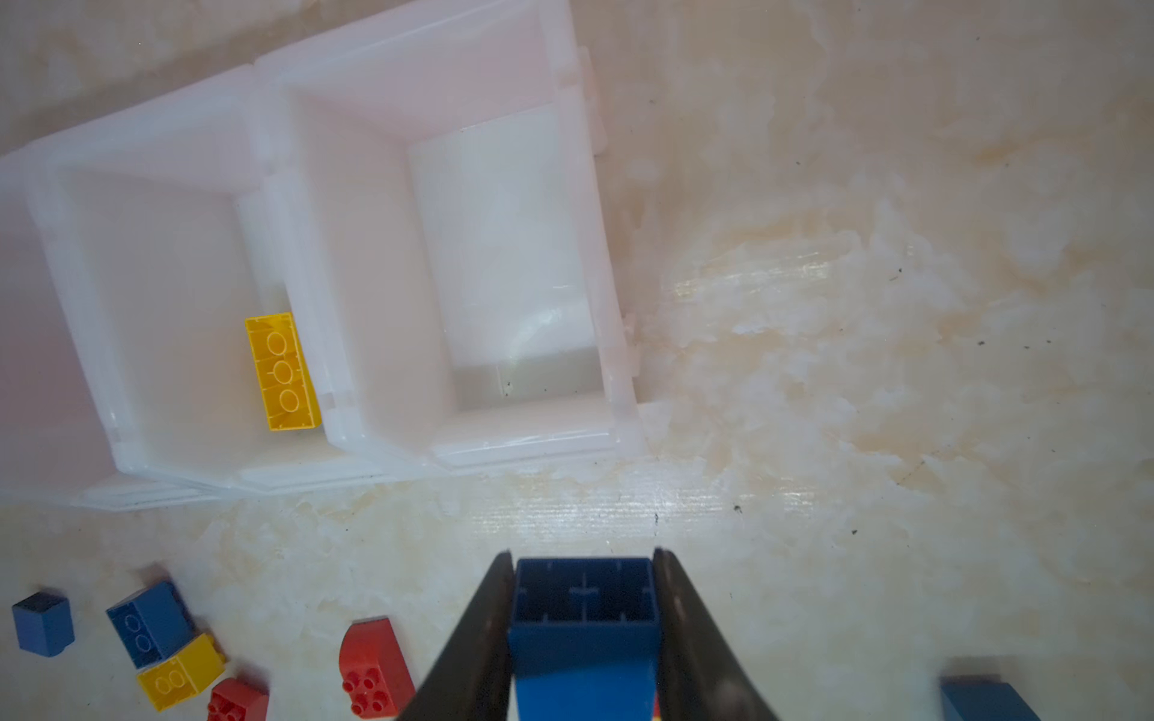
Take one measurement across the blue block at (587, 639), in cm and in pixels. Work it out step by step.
Actual span ≈ 2.8 cm
Opposite edges: (508, 639), (660, 639)
Span in pixels = 660 - 508 = 152 px
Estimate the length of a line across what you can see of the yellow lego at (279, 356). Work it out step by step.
Actual span ≈ 6.4 cm
Opposite edges: (270, 315), (296, 429)
Span in pixels = sqrt((296 - 270)^2 + (429 - 315)^2) = 117 px
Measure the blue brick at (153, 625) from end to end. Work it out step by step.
Actual span ≈ 4.9 cm
Opposite edges: (137, 594), (170, 656)
Span in pixels = sqrt((170 - 137)^2 + (656 - 594)^2) = 70 px
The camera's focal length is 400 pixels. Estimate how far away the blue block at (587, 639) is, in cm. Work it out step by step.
Depth = focal length * actual span / span in pixels = 400 * 2.8 / 152 = 7.4 cm
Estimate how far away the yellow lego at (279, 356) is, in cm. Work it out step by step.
Depth = focal length * actual span / span in pixels = 400 * 6.4 / 117 = 21.9 cm
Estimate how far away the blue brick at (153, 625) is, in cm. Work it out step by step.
Depth = focal length * actual span / span in pixels = 400 * 4.9 / 70 = 28.0 cm
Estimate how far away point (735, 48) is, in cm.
19.2
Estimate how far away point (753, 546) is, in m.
0.23
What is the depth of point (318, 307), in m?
0.16
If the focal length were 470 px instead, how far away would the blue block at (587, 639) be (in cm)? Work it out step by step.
Depth = focal length * actual span / span in pixels = 470 * 2.8 / 152 = 8.7 cm
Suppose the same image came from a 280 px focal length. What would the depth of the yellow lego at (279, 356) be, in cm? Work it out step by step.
Depth = focal length * actual span / span in pixels = 280 * 6.4 / 117 = 15.3 cm
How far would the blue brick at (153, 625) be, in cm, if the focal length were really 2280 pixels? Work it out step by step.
Depth = focal length * actual span / span in pixels = 2280 * 4.9 / 70 = 159.6 cm
